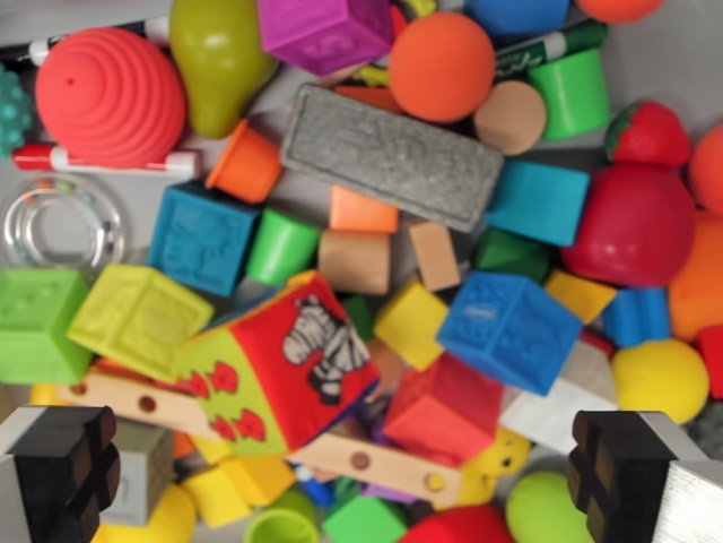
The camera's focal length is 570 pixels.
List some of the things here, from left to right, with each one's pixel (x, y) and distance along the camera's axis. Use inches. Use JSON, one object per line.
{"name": "clear plastic ring", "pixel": [20, 210], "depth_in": 15.5}
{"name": "red ridged ball", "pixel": [110, 97], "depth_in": 12.4}
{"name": "wooden plank with holes", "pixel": [145, 403], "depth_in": 15.8}
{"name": "gray felt eraser", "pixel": [146, 451], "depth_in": 14.4}
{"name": "red marker", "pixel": [179, 165], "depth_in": 14.9}
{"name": "blue rubber block", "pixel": [201, 238], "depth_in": 14.0}
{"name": "zebra fabric cube", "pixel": [270, 379], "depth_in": 11.6}
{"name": "purple rubber block", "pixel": [321, 37], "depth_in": 12.3}
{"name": "wooden plank with holes", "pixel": [363, 460], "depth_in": 15.5}
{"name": "gray felt eraser", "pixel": [429, 172], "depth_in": 12.9}
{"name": "orange ball", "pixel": [442, 67], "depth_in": 12.0}
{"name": "blue rubber block", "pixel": [507, 328], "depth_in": 12.9}
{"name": "blue rubber block", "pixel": [531, 200], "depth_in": 14.0}
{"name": "blue rubber block", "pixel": [635, 317], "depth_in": 14.9}
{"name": "red toy apple", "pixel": [636, 227], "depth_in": 13.2}

